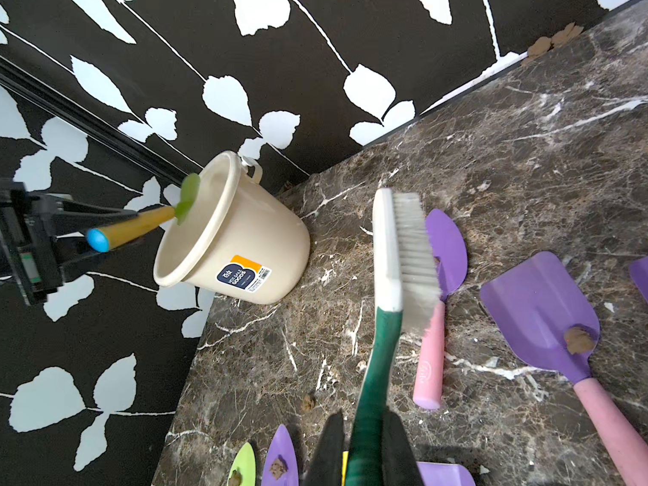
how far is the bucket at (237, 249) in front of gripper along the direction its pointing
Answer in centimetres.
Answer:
29.9
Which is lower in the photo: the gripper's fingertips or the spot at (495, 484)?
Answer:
The spot at (495, 484).
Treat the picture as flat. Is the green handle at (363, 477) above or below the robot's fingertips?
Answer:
Below.
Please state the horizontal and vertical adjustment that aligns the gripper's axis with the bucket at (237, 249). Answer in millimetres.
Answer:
left 174 / down 79
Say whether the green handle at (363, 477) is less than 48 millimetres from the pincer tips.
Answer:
Yes.
